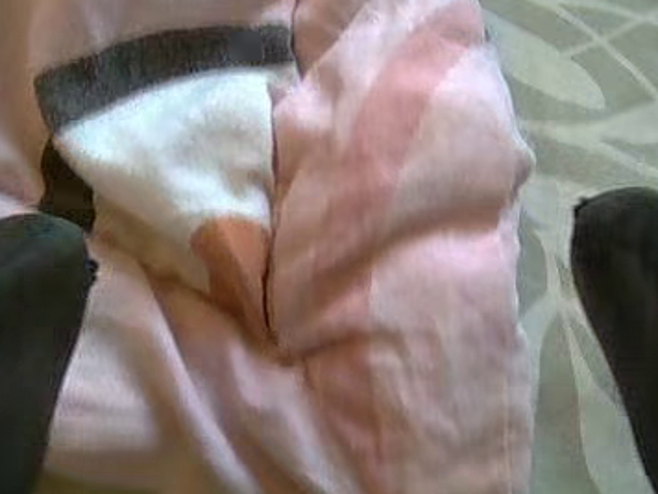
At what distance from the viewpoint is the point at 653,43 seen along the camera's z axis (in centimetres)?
17.8

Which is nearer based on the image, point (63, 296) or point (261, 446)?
point (63, 296)

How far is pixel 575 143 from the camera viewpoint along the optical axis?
167 millimetres

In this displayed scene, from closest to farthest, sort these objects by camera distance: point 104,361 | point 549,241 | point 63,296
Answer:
point 63,296 → point 104,361 → point 549,241

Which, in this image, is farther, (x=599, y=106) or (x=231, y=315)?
(x=599, y=106)

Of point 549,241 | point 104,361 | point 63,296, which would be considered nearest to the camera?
point 63,296

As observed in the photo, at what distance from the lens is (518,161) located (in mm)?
137

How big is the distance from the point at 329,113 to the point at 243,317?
1.62 inches

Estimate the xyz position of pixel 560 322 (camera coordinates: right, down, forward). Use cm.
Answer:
(4.7, 1.6, 15.1)

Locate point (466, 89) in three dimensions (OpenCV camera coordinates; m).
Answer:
(0.026, -0.030, 0.142)

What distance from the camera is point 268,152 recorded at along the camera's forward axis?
0.447 feet

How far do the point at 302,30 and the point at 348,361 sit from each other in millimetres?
67

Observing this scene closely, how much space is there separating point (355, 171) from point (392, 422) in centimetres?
4.5

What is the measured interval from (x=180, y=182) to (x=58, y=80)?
2.8cm

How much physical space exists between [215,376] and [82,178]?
1.69 inches

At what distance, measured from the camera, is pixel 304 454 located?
0.125m

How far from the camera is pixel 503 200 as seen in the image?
0.134 m

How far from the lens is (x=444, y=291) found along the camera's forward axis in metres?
0.127

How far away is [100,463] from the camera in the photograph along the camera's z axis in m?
0.126

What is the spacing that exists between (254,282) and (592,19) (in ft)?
0.360

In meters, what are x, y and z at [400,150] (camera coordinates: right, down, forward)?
(0.013, -0.017, 0.136)

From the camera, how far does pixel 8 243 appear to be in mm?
79
